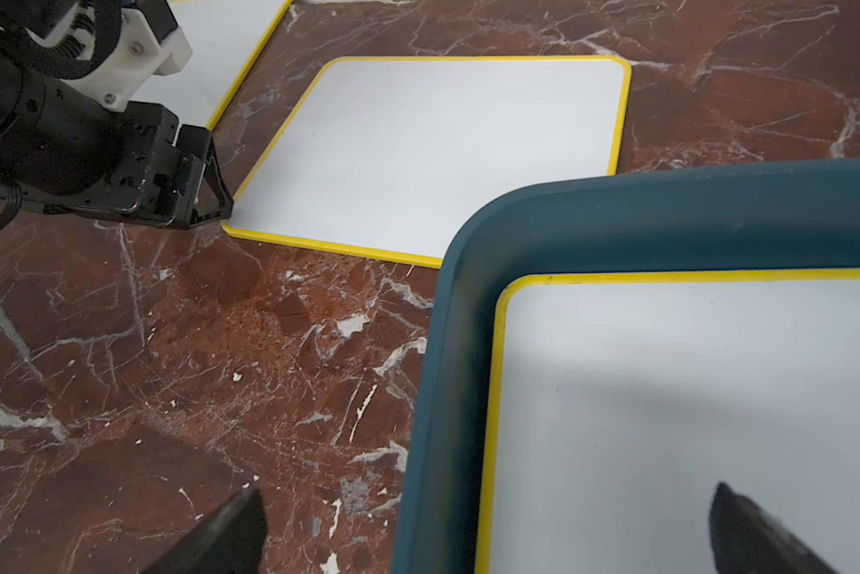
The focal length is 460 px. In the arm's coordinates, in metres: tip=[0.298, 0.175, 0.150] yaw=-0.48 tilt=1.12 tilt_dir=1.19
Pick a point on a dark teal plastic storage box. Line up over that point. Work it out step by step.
Dark teal plastic storage box: pixel (764, 209)
Going straight down, the gripper lands at: (543, 569)
Error right in the picture ≈ 0.123 m
Error up in the picture ≈ 0.137 m
Picture right, in the arm's axes = (cos(yaw), sin(yaw)) = (cos(-0.48), sin(-0.48)) = (0.887, -0.462)
Picture up, in the arm's axes = (-sin(yaw), cos(yaw)) = (0.462, 0.887)
Move = error right * picture right + error up * picture up = 0.123 * (0.887, -0.462) + 0.137 * (0.462, 0.887) = (0.172, 0.065) m
Target = tip + move = (0.298, 0.175) + (0.172, 0.065) = (0.470, 0.240) m
Length of the move = sqrt(0.172^2 + 0.065^2) = 0.184 m
Already lined up (within 0.02 m)? 0.184 >= 0.02, so no
